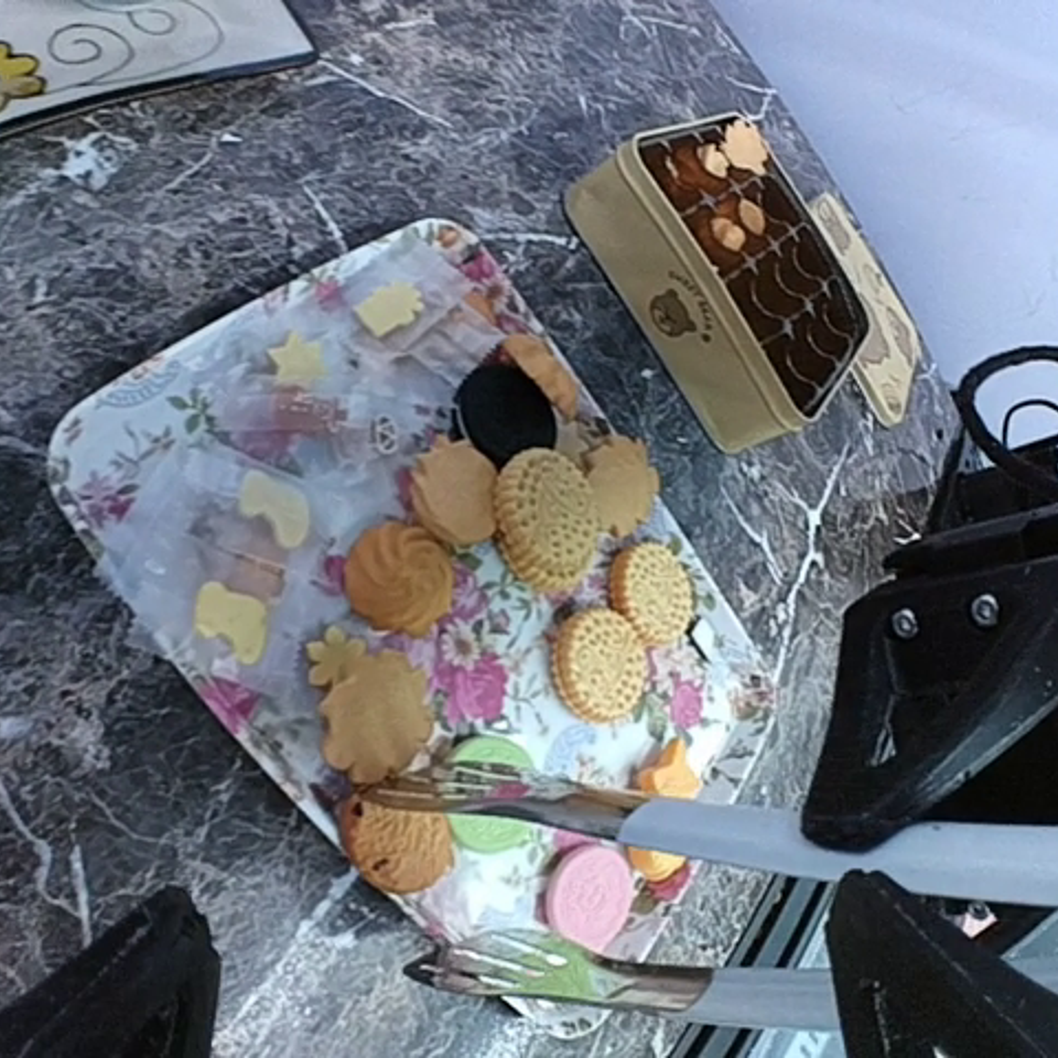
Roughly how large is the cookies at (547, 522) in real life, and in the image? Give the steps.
Real size ≈ 6.0 cm
Edge pixels: (522, 452), (572, 589)
Apparent size = √((572 − 522)² + (589 − 452)²) = 146 px
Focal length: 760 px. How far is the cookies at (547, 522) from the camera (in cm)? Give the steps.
Depth = focal length × real size / apparent size = 760 × 6.0 / 146 = 31.2 cm
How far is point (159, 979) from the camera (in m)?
0.074
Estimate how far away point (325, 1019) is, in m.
0.214
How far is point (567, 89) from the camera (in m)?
0.429
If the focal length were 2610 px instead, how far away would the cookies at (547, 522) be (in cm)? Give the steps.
Depth = focal length × real size / apparent size = 2610 × 6.0 / 146 = 107.3 cm
